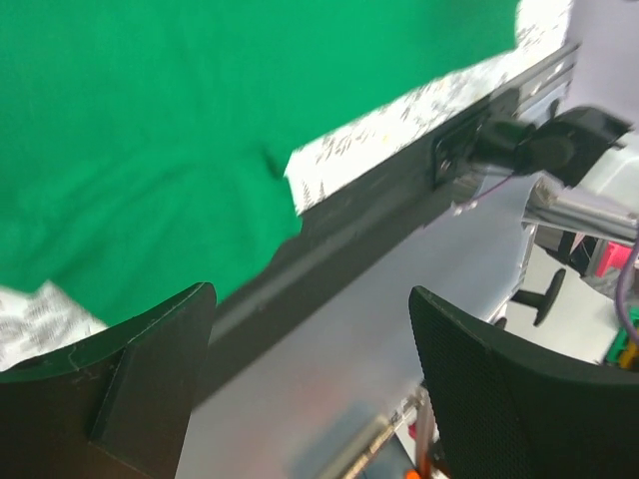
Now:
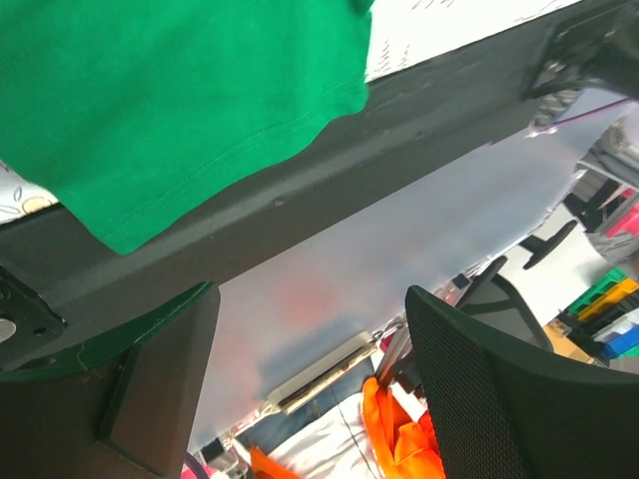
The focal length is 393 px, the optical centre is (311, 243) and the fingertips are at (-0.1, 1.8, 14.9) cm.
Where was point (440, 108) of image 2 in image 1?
[366, 213]
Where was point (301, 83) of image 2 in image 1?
[252, 225]
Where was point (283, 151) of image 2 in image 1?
[252, 270]
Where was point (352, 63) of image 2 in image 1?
[284, 206]
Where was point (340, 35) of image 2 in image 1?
[271, 192]
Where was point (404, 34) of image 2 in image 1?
[316, 179]
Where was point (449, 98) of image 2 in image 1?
[370, 205]
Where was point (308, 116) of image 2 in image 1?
[263, 244]
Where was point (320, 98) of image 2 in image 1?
[269, 231]
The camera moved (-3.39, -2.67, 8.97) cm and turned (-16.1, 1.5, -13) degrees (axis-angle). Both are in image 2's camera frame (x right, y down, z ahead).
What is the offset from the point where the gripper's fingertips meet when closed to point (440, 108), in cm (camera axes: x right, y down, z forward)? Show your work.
Match in image 1: (366, 213)
Lens distortion: small
Without the rotation = (366, 213) rotated by (16.1, -1.5, 13) degrees = (377, 111)
Parallax in x = 377 − 440 = -63 px
Pixels from centre = 377 − 311 = 66 px
Depth = (focal length × move right − pixels from centre × move ahead) ÷ parallax = (393 × (-3.39) − 66 × 8.97) ÷ (-63) = (-1332.27 − 592.02) ÷ (-63) = -1924.29 ÷ (-63) = 30.5 cm
Right of the camera ≈ 10.1 cm
Down from the camera ≈ -10.6 cm
From the fingertips = (right, down, depth) − fingertips = (10.1, -10.6, 30.5) − (-0.1, 1.8, 14.9) = (10.2, -12.4, 15.6) cm
Between the fingers? no
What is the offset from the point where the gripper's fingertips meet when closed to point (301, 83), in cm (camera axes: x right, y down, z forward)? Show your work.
Match in image 1: (252, 225)
Lens distortion: small
Without the rotation = (252, 225) rotated by (16.1, -1.5, 13) degrees = (257, 95)
Parallax in x = 257 − 301 = -44 px
Pixels from centre = 257 − 311 = -54 px
Depth = (focal length × move right − pixels from centre × move ahead) ÷ parallax = (393 × (-3.39) − (-54) × 8.97) ÷ (-44) = (-1332.27 − (-484.38)) ÷ (-44) = -847.89 ÷ (-44) = 19.3 cm
Right of the camera = (x − centre x) × depth ÷ focal length = (301 − 311) × 19.3 ÷ 393 = -0.5 cm
Down from the camera = (y − centre y) × depth ÷ focal length = (83 − 243) × 19.3 ÷ 393 = -7.9 cm
From the fingertips = (right, down, depth) − fingertips = (-0.5, -7.9, 19.3) − (-0.1, 1.8, 14.9) = (-0.4, -9.7, 4.4) cm
Between the fingers? no
